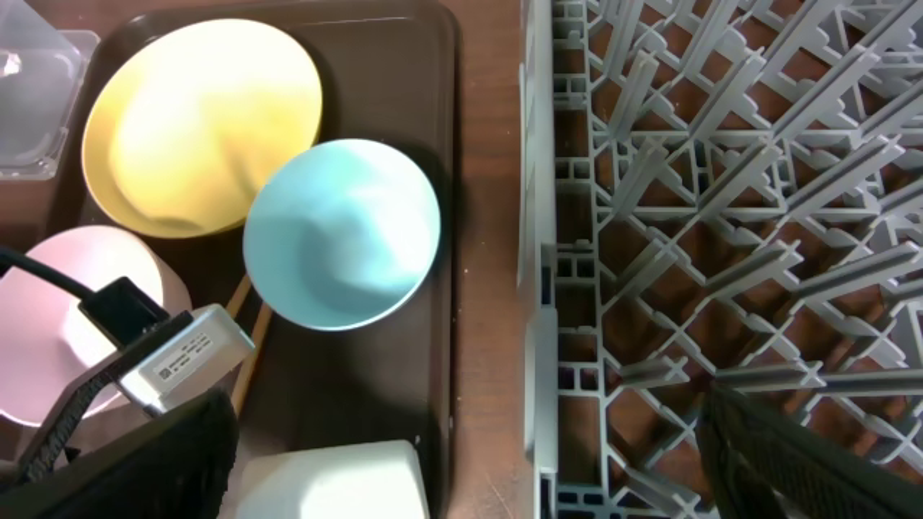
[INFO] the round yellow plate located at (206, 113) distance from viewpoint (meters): 0.365
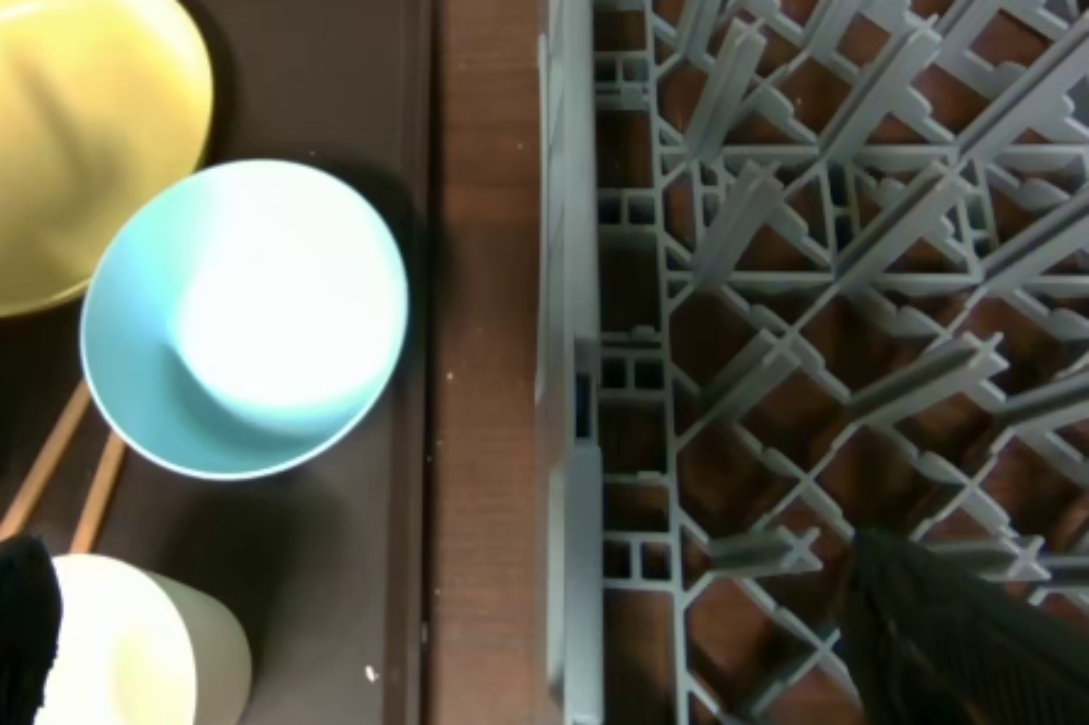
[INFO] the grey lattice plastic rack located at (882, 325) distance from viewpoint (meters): 0.297
